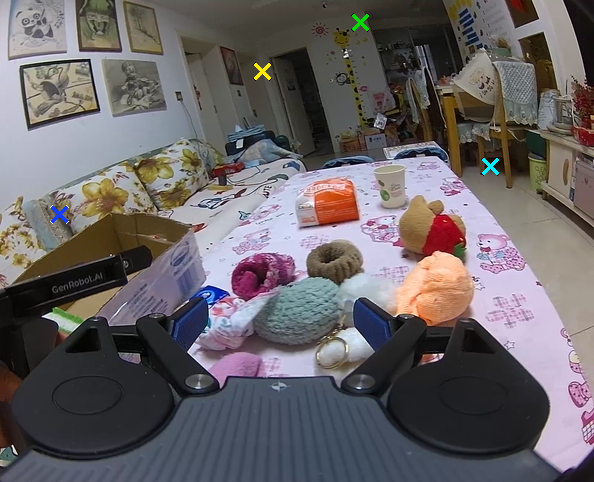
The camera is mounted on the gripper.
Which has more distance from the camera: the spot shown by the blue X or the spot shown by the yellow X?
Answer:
The spot shown by the yellow X
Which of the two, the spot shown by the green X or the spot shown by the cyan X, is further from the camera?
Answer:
The spot shown by the green X
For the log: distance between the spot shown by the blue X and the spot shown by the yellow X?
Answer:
Approx. 3.68 metres
